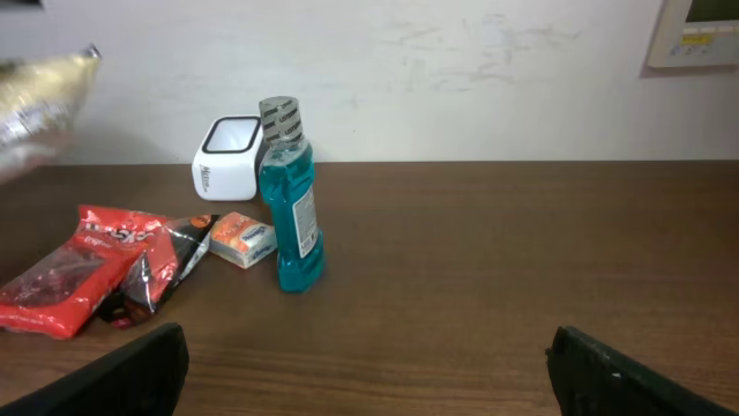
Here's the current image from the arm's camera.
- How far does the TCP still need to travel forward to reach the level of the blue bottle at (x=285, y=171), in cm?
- About 20.9cm
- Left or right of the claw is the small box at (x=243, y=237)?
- Left
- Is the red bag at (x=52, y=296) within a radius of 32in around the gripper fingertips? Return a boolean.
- True
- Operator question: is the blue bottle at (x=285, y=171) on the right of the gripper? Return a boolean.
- False
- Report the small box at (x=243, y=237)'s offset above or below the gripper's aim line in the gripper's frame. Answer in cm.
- Down: 12.3cm
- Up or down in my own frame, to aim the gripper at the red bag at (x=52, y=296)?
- Down
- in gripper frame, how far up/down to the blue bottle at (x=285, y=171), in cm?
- Down: 2.7cm
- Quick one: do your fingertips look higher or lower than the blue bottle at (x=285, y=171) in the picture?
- Lower
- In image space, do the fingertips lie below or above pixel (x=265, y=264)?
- Below
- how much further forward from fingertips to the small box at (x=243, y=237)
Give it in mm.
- About 274mm
